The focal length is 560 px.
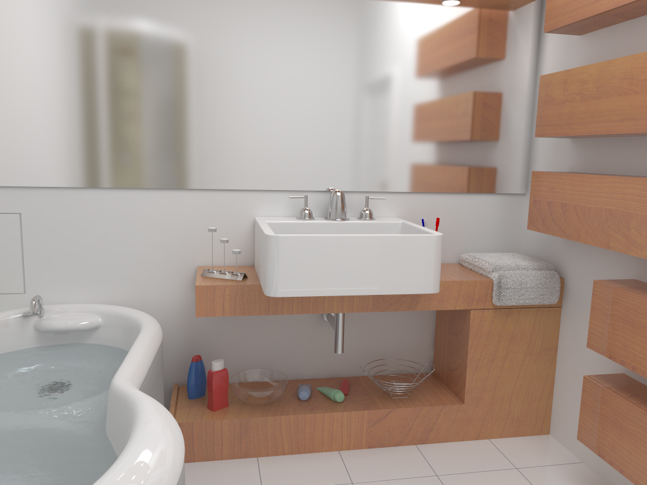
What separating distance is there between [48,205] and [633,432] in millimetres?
2279

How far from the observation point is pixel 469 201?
2620 mm

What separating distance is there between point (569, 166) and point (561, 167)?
0.18ft

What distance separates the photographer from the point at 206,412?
2238 millimetres

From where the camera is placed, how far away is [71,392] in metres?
1.78

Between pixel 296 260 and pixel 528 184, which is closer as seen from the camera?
pixel 296 260

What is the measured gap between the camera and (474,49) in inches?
98.5

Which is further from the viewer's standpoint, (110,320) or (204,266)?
(204,266)

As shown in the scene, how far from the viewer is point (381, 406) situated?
234 centimetres

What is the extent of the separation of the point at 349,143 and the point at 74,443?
5.19 ft

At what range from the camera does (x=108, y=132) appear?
2.26 metres

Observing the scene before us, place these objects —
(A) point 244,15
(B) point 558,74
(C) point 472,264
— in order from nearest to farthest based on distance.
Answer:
1. (B) point 558,74
2. (A) point 244,15
3. (C) point 472,264

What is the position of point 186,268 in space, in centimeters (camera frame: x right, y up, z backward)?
(-59, -11, -242)

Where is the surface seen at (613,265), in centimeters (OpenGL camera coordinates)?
(108, -9, -209)

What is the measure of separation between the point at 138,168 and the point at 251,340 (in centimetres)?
89

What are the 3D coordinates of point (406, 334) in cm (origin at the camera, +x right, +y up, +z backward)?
(40, -44, -267)

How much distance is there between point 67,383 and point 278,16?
1616 mm

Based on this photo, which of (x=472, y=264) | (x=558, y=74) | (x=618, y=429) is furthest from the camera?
(x=472, y=264)

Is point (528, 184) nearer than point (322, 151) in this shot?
No

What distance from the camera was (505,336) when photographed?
7.76 feet

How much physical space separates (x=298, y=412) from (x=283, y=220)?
790mm

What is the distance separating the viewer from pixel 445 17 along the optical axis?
245 cm

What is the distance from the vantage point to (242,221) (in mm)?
2430
